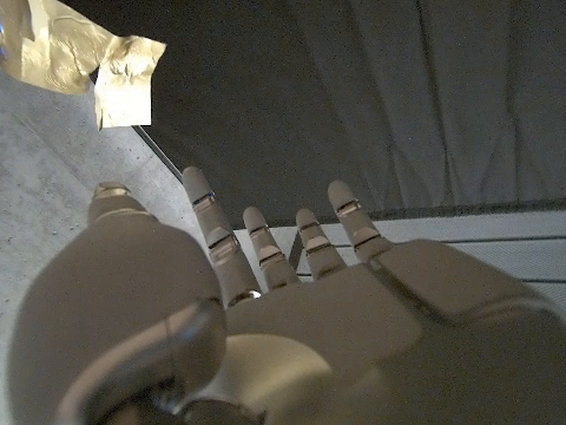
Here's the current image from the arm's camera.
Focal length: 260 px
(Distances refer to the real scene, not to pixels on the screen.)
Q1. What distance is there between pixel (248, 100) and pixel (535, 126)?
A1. 0.529 metres

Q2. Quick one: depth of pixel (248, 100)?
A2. 0.618 metres

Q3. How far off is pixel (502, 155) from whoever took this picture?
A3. 0.545 metres

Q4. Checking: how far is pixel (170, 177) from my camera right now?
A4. 1.003 metres

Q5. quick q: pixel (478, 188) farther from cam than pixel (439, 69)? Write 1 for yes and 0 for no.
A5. 1

